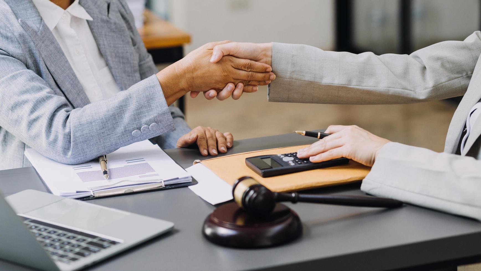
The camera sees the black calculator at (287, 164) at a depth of 103.3 centimetres.
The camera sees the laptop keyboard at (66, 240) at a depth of 83.5 centimetres.
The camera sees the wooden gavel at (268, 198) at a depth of 83.7 centimetres.
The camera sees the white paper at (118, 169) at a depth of 108.2 centimetres.
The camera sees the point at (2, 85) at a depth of 115.9 centimetres.
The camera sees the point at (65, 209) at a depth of 91.8 centimetres.
